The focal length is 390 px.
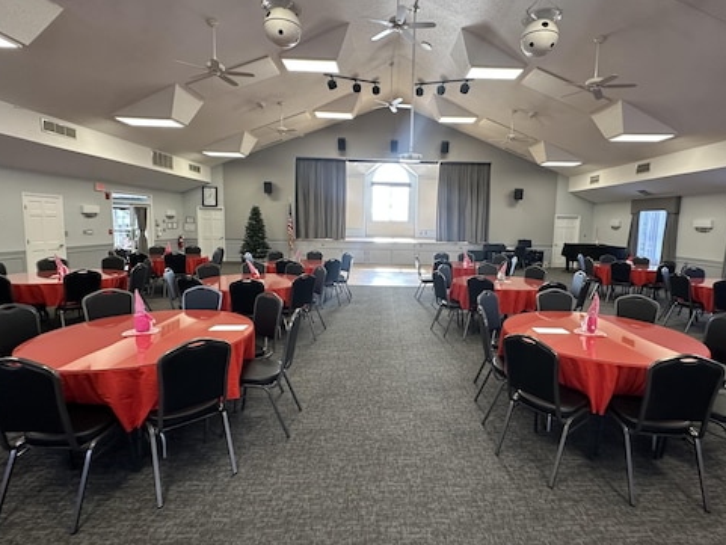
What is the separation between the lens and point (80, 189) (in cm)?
973

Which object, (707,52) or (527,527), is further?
(707,52)

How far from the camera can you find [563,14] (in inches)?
185

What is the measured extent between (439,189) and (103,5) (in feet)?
35.3

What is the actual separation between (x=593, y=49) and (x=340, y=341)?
553 cm

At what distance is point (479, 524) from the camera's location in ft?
7.27

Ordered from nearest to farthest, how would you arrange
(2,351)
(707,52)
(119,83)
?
1. (2,351)
2. (707,52)
3. (119,83)

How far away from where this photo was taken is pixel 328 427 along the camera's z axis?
3.28 metres

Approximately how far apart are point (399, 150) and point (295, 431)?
11.8m

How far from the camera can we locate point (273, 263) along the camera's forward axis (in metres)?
7.95

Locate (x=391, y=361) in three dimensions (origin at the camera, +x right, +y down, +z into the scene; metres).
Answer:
(0.37, 1.07, 4.73)

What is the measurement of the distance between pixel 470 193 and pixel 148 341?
41.2 ft

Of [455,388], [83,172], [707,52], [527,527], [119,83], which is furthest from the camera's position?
[83,172]

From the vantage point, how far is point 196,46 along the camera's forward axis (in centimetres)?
596

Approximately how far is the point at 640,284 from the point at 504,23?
19.7ft

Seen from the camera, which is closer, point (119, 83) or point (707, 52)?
point (707, 52)

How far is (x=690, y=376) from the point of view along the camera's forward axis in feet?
6.96

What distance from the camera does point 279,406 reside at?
3638mm

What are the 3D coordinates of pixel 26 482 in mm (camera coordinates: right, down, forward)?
(-2107, 1318, 2688)

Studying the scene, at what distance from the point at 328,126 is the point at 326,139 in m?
0.45

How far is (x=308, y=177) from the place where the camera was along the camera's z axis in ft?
45.3

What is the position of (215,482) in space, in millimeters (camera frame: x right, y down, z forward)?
(-945, 1356, 2661)

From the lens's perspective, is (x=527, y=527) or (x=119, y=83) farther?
(x=119, y=83)
